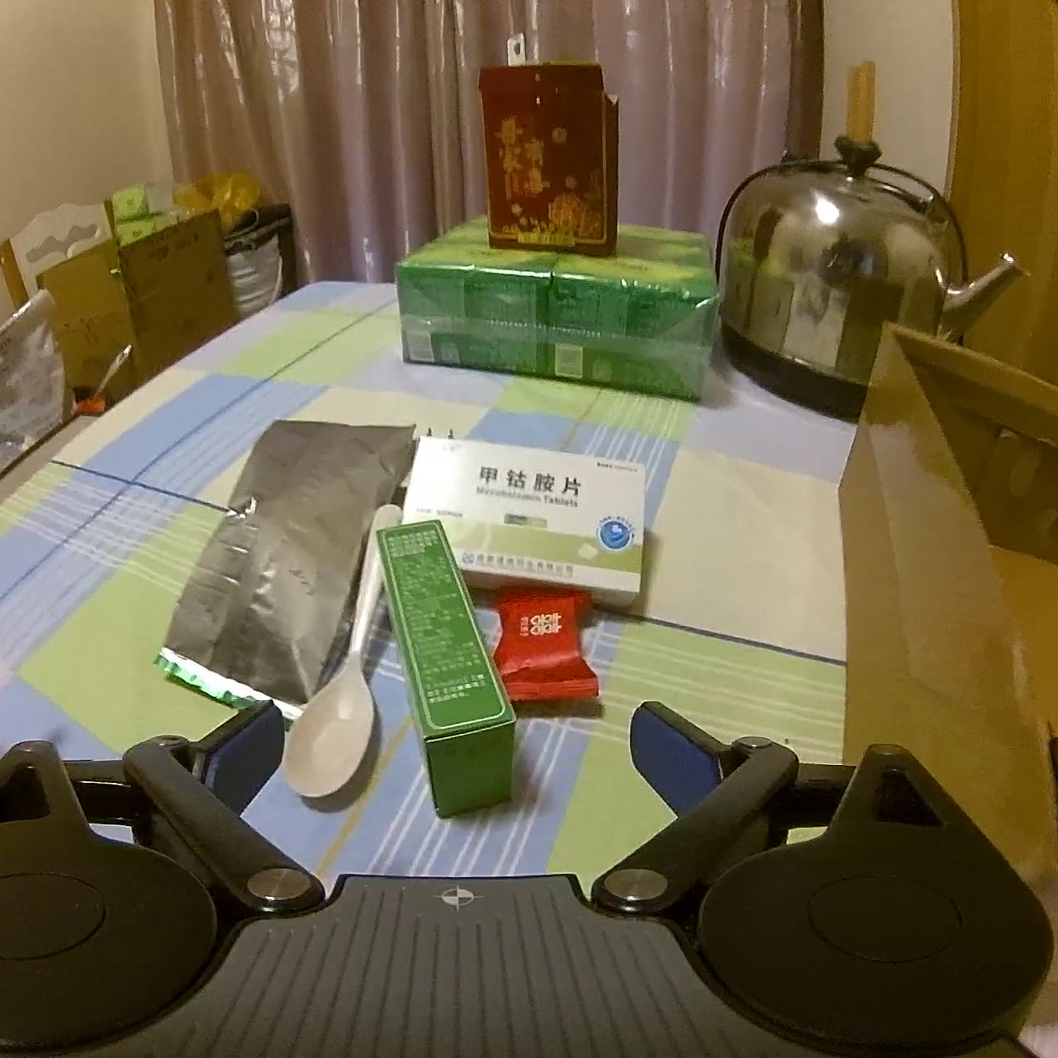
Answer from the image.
Measure the width of the cardboard box @ (465, 718) from the image. Answer in centimeters. A rough figure will do.
3
From the camera's point of view, which is nearer: the red candy wrapper or the cardboard box @ (465, 718)?
cardboard box
